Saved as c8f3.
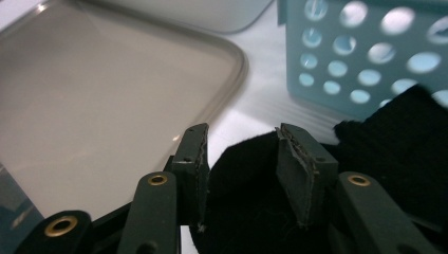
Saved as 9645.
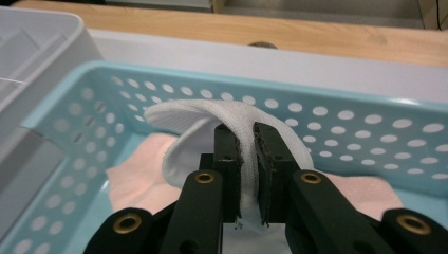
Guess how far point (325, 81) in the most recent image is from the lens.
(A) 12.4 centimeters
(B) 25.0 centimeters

B

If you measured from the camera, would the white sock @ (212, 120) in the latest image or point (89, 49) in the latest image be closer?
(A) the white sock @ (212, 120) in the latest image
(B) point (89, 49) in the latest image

A

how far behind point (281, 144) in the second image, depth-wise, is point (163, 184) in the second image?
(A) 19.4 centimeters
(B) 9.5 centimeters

B

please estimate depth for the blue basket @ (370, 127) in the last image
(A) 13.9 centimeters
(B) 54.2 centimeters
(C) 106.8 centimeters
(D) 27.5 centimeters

A

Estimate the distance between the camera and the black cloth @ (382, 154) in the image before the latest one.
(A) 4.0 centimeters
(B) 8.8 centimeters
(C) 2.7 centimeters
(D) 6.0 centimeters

B

